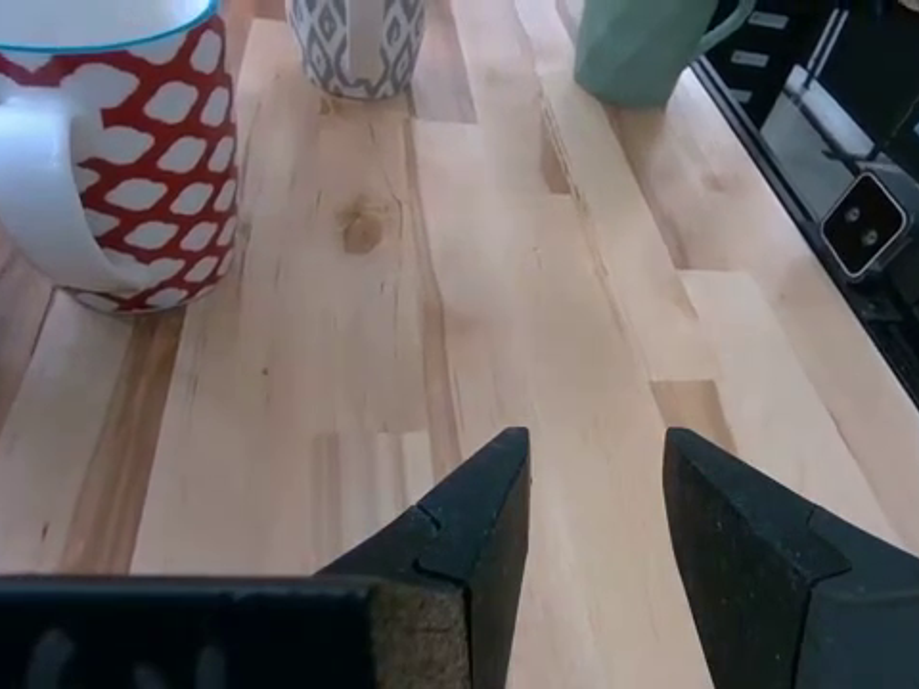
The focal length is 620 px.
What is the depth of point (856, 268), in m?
0.32
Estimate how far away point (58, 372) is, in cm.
20.7
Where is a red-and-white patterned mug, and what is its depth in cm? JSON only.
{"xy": [83, 113], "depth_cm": 16.0}
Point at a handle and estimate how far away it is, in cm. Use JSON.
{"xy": [23, 136], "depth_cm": 14.5}
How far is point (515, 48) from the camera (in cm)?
43.9
